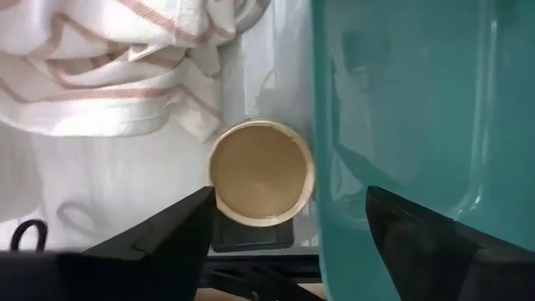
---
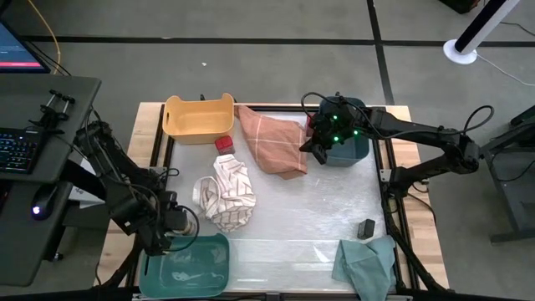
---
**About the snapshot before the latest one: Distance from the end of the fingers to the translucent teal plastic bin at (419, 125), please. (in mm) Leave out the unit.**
185

